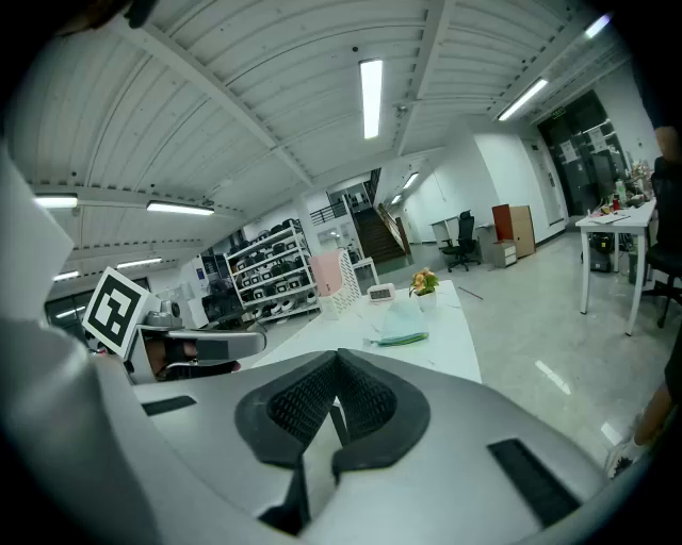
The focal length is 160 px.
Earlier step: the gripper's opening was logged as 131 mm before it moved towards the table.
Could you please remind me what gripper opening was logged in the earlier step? It was 131 mm.
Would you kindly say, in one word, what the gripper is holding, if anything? Nothing
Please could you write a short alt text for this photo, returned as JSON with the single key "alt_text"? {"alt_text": "Wide-angle view from a gripper facing a white table with a potted flower and a folded cloth, in a bright room with shelves and stairs behind."}
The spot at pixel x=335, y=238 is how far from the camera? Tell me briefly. 13.9ft.
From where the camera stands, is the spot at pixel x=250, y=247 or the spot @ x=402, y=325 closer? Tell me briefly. The spot @ x=402, y=325 is closer to the camera.
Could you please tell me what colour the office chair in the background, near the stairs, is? The office chair is black.
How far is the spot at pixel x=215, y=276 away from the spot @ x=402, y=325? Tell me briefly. They're about 16.2ft apart.
